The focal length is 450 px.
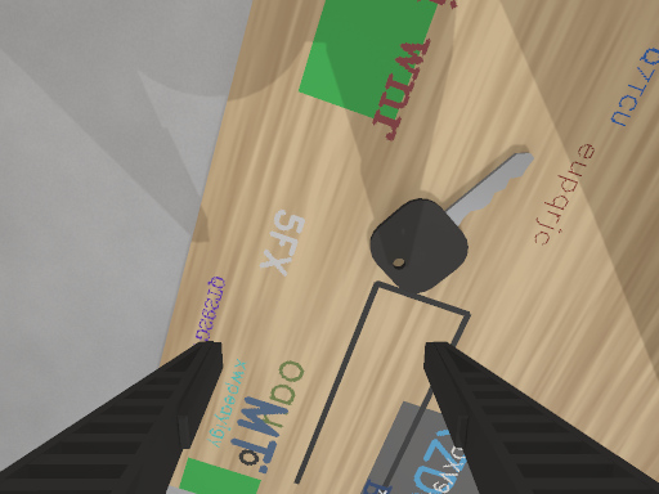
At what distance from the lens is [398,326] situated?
0.157 meters

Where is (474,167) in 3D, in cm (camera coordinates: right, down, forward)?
(4.5, -2.5, 13.9)

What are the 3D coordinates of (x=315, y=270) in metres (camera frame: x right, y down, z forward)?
(-0.005, 0.008, 0.152)

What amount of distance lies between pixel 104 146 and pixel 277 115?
58mm

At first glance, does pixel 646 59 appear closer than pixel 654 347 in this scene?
Yes

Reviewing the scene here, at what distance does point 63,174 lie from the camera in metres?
0.149

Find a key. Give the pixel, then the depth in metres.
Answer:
[435,232], 0.142 metres

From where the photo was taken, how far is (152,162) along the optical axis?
146 millimetres

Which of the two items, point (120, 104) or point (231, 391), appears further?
point (231, 391)

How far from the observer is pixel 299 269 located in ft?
0.500

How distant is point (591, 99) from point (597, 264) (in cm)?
5.2

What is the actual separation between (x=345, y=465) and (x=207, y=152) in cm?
12.9

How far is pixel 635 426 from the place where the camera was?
16.3cm

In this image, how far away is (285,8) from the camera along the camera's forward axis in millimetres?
129

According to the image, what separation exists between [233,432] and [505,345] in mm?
107

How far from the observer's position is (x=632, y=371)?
0.515 feet

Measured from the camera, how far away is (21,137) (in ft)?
0.480
